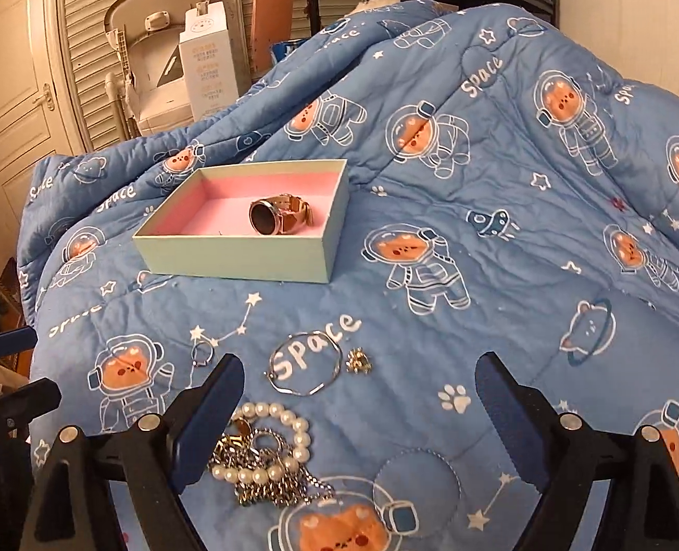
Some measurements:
The point at x=323, y=295 lies at roughly 259 millimetres from the camera.
The point at x=234, y=280 lies at roughly 280 millimetres from the camera.
The point at x=442, y=535 lies at roughly 123 millimetres from the camera.
The point at x=595, y=108 lies at roughly 249 millimetres from the camera.
The point at x=122, y=190 lies at roughly 384 millimetres from the camera.
The point at x=581, y=297 lies at roughly 214 millimetres from the camera.
